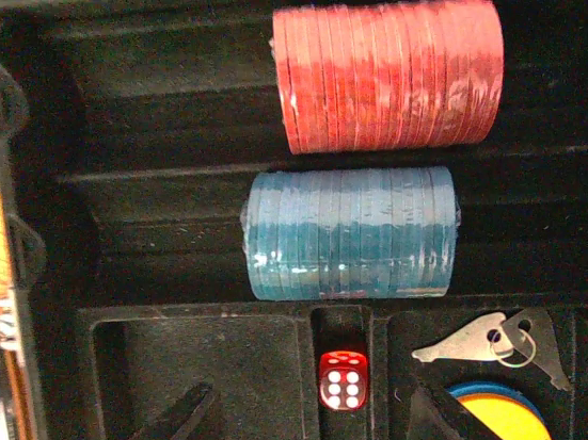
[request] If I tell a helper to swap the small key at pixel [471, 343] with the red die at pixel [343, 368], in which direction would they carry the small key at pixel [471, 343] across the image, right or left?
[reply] Left
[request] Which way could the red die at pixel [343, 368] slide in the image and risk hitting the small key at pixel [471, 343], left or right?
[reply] Right
